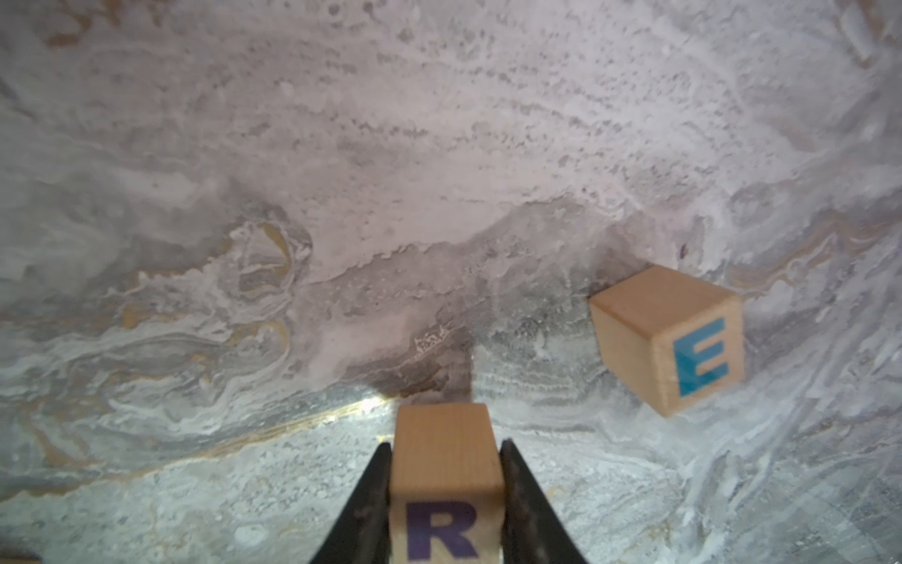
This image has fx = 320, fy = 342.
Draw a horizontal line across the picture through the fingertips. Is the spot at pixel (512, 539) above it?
No.

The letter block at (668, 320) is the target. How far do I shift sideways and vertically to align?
6.2 centimetres right, 3.8 centimetres up.

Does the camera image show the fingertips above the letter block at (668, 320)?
No.

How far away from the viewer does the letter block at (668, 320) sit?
8.9 centimetres.

